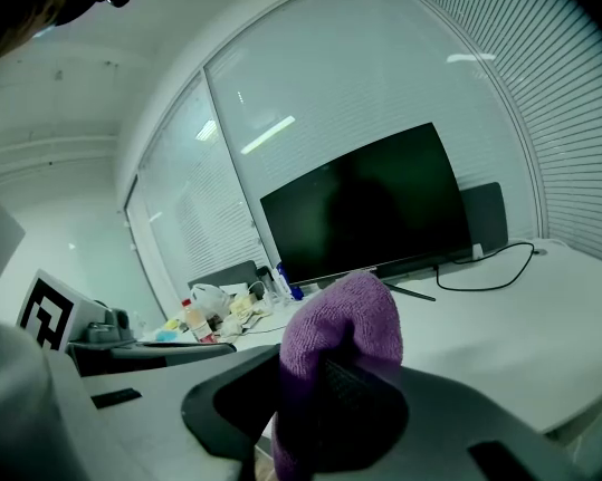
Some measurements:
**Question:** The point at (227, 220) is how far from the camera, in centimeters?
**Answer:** About 92.6 centimeters from the camera.

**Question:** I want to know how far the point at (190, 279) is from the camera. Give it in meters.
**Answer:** Its depth is about 1.237 meters.

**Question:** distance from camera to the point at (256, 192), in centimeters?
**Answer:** 82.5 centimeters from the camera.

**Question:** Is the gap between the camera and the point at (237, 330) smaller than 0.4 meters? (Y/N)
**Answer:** N

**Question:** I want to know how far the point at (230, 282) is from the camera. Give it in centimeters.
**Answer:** Roughly 96.4 centimeters.

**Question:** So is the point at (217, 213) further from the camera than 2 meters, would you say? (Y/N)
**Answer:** N

